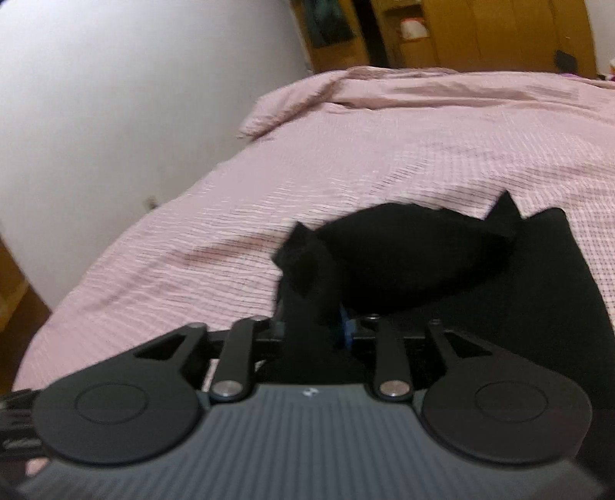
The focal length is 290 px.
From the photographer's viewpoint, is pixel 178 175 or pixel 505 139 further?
pixel 178 175

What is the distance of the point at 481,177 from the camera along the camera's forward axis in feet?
1.025

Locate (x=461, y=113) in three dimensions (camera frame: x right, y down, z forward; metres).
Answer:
(0.349, -0.301, 0.562)

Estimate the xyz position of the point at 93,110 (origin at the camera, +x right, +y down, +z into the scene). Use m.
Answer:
(-1.136, -0.666, 1.015)

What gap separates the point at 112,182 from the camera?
47.04 inches

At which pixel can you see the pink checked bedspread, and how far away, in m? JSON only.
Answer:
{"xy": [384, 162], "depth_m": 0.421}

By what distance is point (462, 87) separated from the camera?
0.651m

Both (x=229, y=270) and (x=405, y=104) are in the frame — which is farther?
(x=405, y=104)

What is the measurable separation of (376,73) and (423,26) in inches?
73.13

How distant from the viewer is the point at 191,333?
8.3 cm

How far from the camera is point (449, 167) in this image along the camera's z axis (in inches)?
13.87

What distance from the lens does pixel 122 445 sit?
0.106 ft

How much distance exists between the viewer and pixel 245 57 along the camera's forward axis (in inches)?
77.22

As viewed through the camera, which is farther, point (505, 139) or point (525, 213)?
point (505, 139)

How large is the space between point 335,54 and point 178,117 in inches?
75.58

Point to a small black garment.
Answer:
[423, 262]

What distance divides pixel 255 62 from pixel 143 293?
7.839 ft

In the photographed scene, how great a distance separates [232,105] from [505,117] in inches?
75.85

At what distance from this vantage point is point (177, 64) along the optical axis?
55.77 inches
